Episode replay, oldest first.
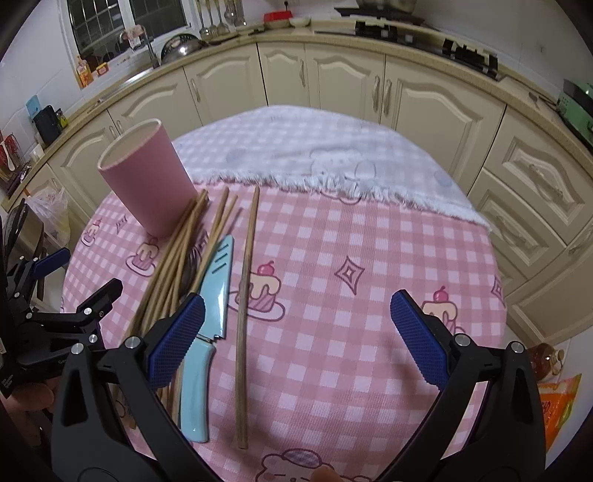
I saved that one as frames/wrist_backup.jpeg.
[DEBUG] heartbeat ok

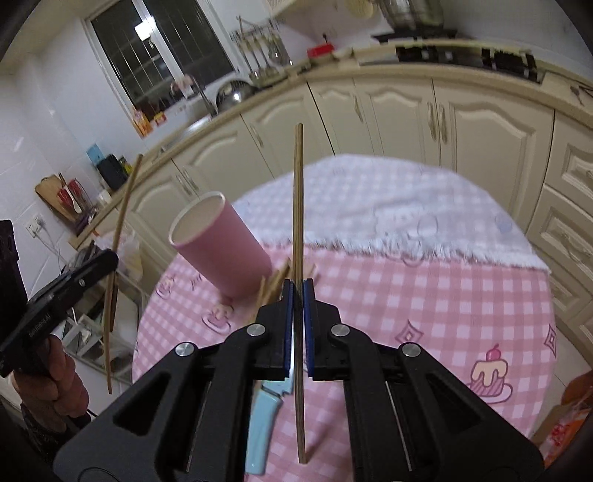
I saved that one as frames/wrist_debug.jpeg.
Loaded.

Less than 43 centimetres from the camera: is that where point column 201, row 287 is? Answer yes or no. yes
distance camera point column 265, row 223 35.8 centimetres
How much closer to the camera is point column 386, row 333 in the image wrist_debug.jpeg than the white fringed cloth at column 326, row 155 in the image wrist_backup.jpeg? 9.7 centimetres
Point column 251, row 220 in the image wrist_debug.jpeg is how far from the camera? 37.9 centimetres
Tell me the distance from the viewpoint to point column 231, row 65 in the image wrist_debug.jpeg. 139.6 centimetres
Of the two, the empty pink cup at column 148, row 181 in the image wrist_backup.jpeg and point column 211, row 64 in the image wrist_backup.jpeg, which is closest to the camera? the empty pink cup at column 148, row 181 in the image wrist_backup.jpeg
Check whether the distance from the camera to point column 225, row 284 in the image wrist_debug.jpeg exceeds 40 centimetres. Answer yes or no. no
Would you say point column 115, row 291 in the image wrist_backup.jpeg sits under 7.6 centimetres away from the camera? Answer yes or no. no
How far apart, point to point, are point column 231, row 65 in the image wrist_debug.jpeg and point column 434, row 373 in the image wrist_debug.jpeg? 196.0 centimetres
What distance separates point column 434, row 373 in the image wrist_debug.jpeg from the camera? 5.3 centimetres
